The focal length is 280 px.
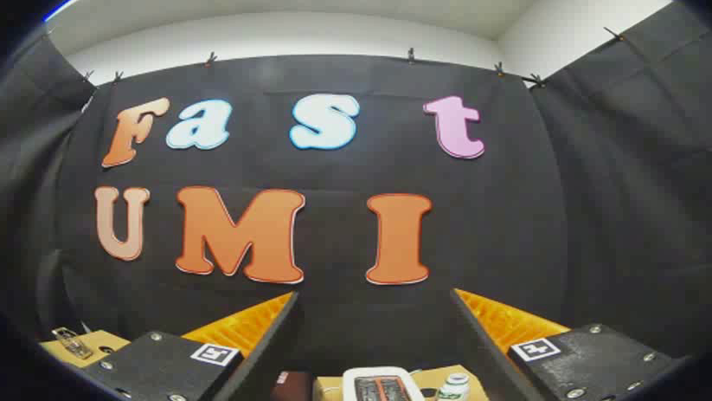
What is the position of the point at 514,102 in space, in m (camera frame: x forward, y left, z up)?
(0.996, -0.662, 0.475)

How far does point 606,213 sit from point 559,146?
15.13 inches

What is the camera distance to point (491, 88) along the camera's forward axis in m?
1.008

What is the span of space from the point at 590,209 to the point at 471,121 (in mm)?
591

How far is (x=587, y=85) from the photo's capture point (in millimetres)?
764

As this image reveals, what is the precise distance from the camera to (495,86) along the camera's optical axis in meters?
1.017

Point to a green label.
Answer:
(451,395)

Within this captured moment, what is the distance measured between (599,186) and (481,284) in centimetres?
61.0

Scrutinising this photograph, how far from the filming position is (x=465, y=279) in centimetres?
75.4

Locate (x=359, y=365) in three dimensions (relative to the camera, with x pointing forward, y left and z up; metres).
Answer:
(0.644, -0.001, -0.512)

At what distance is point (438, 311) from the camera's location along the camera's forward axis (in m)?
0.716

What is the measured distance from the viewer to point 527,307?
29.31 inches

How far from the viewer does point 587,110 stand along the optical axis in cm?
78.9

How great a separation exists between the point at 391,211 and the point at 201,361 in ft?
2.418

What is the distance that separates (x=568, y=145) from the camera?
88.3 cm
